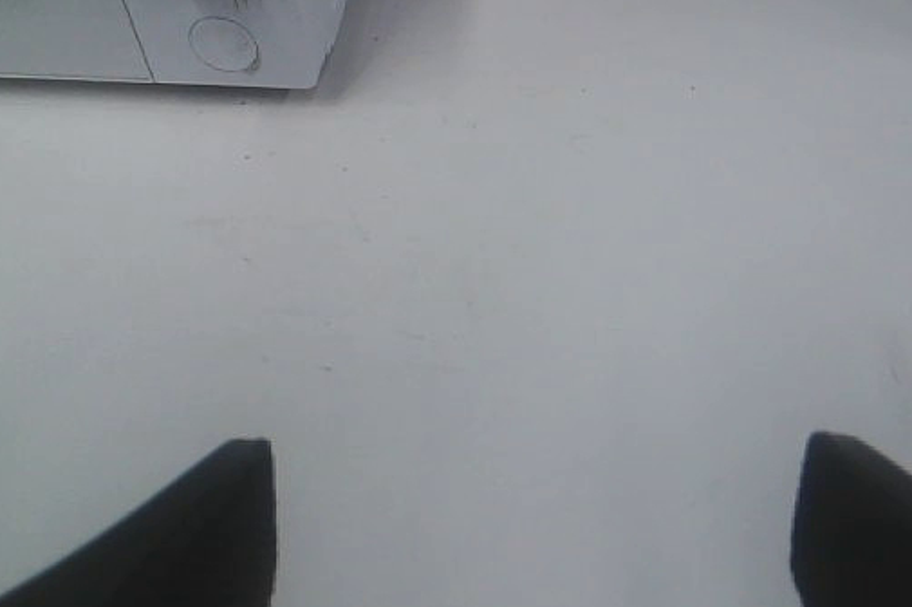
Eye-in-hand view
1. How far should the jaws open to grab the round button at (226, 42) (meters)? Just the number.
0.036
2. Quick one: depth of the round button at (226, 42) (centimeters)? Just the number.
49.1
